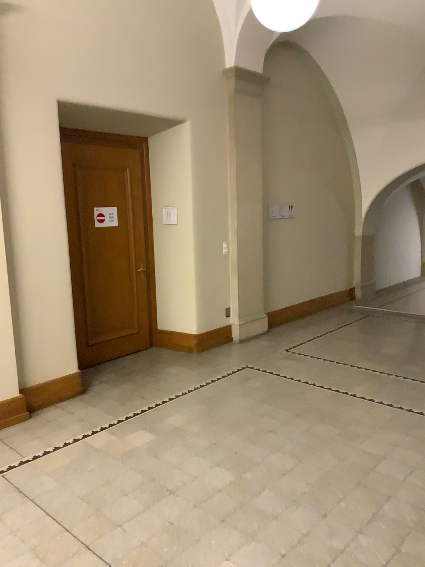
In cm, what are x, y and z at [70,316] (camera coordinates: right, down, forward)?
(-131, 37, 438)

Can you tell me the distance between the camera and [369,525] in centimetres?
251

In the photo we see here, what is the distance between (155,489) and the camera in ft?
9.39

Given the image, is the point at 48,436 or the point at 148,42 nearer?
the point at 48,436

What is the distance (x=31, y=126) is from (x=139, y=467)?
280cm

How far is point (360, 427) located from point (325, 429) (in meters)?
0.27

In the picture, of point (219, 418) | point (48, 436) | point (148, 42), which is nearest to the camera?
point (48, 436)

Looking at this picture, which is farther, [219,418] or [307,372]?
[307,372]

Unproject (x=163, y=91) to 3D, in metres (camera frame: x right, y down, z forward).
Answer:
(-0.49, -1.93, 4.85)

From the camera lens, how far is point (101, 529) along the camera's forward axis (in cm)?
252

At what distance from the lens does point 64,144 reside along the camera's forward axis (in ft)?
15.4

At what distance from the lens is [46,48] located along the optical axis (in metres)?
3.91

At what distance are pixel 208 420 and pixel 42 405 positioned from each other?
1.48 m

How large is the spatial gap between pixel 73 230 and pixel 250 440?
110 inches

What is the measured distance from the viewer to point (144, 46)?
468cm

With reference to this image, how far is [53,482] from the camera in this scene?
2.96 m

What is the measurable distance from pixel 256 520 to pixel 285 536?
0.19 meters

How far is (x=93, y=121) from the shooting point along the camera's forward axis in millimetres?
4672

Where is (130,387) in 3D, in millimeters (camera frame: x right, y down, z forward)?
(-781, 1063, 4523)

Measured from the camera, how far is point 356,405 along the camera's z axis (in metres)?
3.95

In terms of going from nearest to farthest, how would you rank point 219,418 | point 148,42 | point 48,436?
point 48,436, point 219,418, point 148,42

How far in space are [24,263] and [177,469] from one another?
2.10 metres
